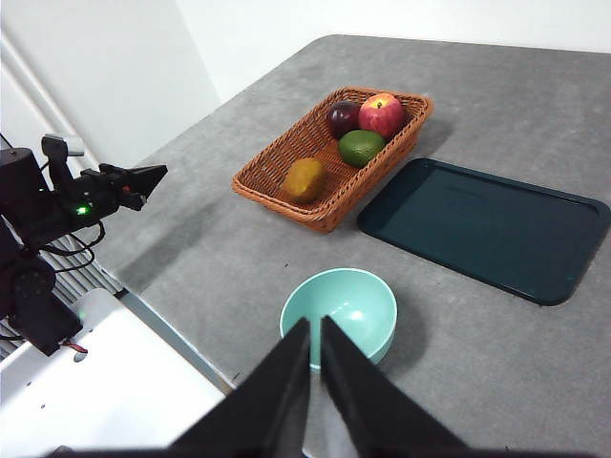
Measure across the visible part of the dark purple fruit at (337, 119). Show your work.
Actual size ≈ 5.1 cm
Edge pixels: (326, 118), (357, 121)
Apparent size = √((357 - 326)² + (121 - 118)²) = 31 px
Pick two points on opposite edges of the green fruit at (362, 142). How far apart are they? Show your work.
Actual size ≈ 6.2 cm
Edge pixels: (344, 161), (374, 131)
Apparent size = √((374 - 344)² + (161 - 131)²) = 42 px
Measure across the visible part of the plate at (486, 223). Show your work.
Actual size ≈ 27.0 cm
Edge pixels: (390, 180), (591, 261)
Apparent size = √((591 - 390)² + (261 - 180)²) = 217 px
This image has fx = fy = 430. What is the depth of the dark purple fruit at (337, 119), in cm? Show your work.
Depth = focal length × actual size / apparent size = 430 × 5.1 / 31 = 70.7 cm
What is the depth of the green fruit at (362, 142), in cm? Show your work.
Depth = focal length × actual size / apparent size = 430 × 6.2 / 42 = 63.5 cm
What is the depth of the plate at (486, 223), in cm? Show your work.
Depth = focal length × actual size / apparent size = 430 × 27.0 / 217 = 53.5 cm
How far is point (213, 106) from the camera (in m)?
1.690
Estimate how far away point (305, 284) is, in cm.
46.5
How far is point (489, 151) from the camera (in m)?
0.624
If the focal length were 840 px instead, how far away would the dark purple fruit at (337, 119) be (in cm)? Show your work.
Depth = focal length × actual size / apparent size = 840 × 5.1 / 31 = 138.2 cm
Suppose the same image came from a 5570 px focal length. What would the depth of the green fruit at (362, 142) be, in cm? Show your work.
Depth = focal length × actual size / apparent size = 5570 × 6.2 / 42 = 822.2 cm
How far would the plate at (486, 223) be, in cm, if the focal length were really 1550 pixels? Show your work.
Depth = focal length × actual size / apparent size = 1550 × 27.0 / 217 = 192.9 cm
